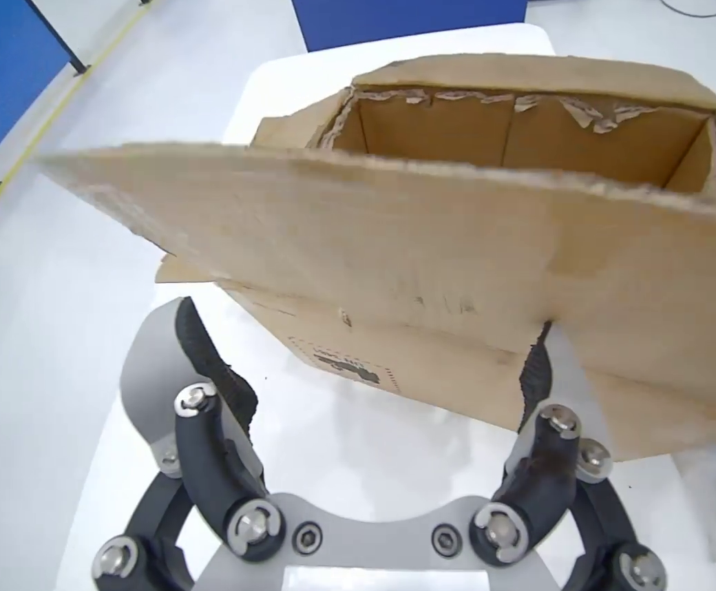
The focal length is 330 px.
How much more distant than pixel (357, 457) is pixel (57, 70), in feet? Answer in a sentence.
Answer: Seen from the camera, pixel (57, 70) lies further off than pixel (357, 457) by about 7.6 feet.
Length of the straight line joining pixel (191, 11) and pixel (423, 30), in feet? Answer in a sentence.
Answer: The 3D distance between pixel (191, 11) and pixel (423, 30) comes to 10.7 feet.
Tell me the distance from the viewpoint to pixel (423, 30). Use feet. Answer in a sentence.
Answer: The range from the camera to pixel (423, 30) is 3.0 feet.
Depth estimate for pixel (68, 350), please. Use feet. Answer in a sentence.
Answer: Measured from the camera, pixel (68, 350) is 4.3 feet away.
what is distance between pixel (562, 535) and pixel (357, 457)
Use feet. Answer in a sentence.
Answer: Measured point to point, pixel (562, 535) and pixel (357, 457) are 0.6 feet apart.
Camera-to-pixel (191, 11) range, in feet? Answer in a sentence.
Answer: The estimated depth of pixel (191, 11) from the camera is 9.8 feet.
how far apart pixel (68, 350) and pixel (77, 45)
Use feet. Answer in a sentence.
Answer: The distance separating pixel (68, 350) and pixel (77, 45) is roughly 10.1 feet.
